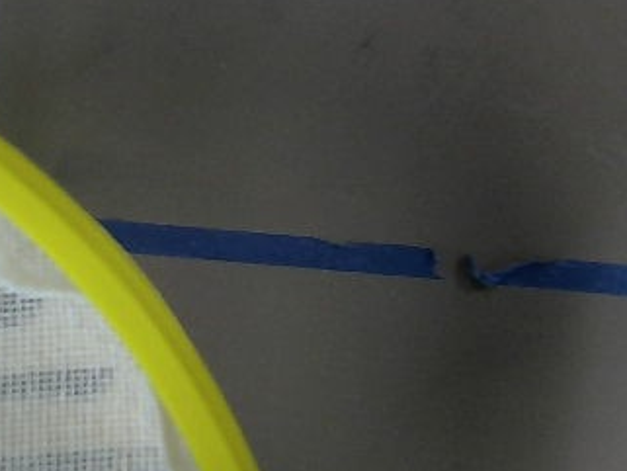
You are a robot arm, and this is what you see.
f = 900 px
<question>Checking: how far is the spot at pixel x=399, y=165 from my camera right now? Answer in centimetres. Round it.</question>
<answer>29 centimetres</answer>
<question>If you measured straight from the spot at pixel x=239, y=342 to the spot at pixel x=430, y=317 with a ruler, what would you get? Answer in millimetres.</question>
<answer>63 millimetres</answer>
